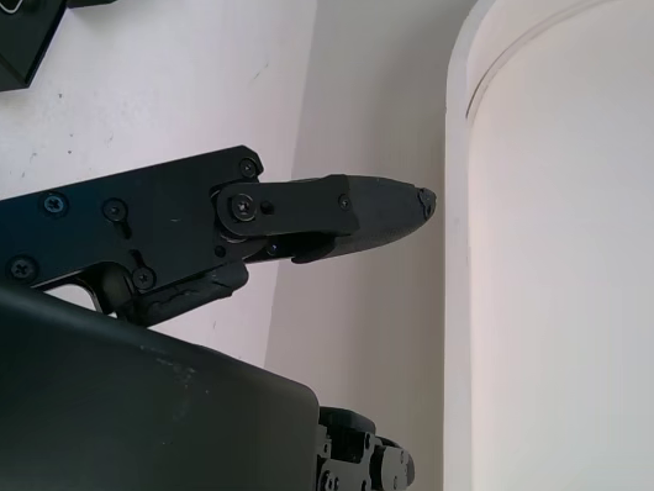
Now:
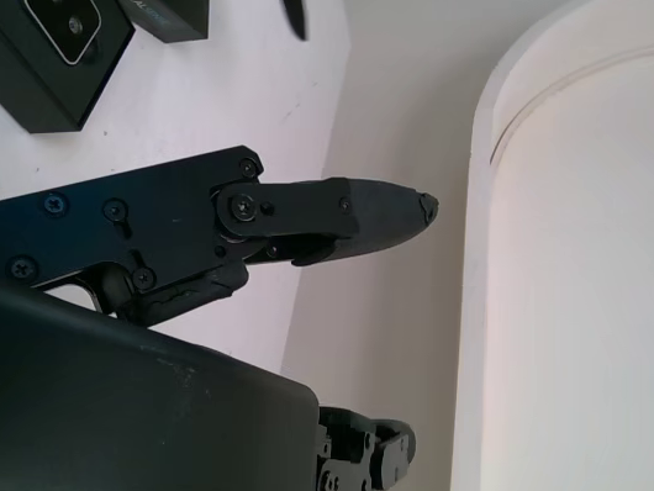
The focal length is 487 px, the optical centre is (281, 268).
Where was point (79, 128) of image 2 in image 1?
[27, 85]
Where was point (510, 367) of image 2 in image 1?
[493, 320]
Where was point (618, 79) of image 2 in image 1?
[590, 24]
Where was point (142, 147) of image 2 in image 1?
[102, 110]
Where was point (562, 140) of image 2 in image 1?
[536, 89]
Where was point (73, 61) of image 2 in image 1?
[12, 8]
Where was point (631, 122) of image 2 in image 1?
[604, 68]
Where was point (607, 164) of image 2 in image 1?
[582, 112]
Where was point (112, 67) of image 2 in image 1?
[59, 18]
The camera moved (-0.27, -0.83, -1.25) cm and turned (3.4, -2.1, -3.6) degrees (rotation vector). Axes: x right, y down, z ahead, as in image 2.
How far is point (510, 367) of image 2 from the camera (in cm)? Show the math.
In image 1: (493, 320)
Lens distortion: small
Without the rotation = (493, 320) rotated by (-3.4, 2.1, 3.6) degrees = (512, 365)
Shift in x = 512 - 510 = 2 px, too small to triangulate
Estimated depth ≈ 89.4 cm
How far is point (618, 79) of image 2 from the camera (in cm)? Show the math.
In image 1: (590, 24)
Lens distortion: small
Without the rotation = (590, 24) rotated by (-3.4, 2.1, 3.6) degrees = (621, 74)
Shift in y = 74 - 79 = -5 px, too small to triangulate
Estimated depth ≈ 101.5 cm
